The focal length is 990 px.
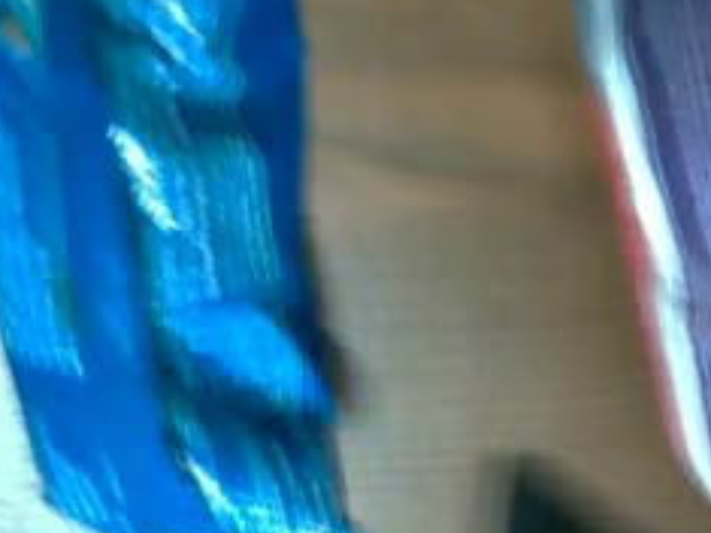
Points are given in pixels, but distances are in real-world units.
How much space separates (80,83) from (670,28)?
0.251ft

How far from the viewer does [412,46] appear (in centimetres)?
16.8

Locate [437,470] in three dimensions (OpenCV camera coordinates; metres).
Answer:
(0.015, 0.041, 0.208)

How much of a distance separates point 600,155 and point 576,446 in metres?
0.062

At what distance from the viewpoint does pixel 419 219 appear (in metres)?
0.183

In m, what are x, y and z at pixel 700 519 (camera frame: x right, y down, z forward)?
(0.070, 0.052, 0.226)

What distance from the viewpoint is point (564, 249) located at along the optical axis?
0.191 metres

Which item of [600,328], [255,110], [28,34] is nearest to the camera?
[28,34]

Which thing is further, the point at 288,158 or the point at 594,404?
the point at 594,404

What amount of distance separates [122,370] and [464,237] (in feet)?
0.225

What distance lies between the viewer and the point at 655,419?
0.212 m

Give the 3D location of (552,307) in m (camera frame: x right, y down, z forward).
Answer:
(0.036, 0.007, 0.196)

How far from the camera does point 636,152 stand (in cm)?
15.1

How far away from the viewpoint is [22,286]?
0.478ft

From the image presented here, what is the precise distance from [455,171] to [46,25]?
8.1 centimetres

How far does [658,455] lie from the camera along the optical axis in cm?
21.7

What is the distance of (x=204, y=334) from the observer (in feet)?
0.505

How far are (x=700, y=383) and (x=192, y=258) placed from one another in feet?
0.269

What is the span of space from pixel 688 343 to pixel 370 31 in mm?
70

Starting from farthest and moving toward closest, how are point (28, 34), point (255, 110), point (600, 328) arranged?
point (600, 328), point (255, 110), point (28, 34)

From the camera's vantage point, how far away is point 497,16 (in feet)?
0.553

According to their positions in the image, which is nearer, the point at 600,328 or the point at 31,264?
the point at 31,264

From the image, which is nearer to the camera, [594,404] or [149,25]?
[149,25]
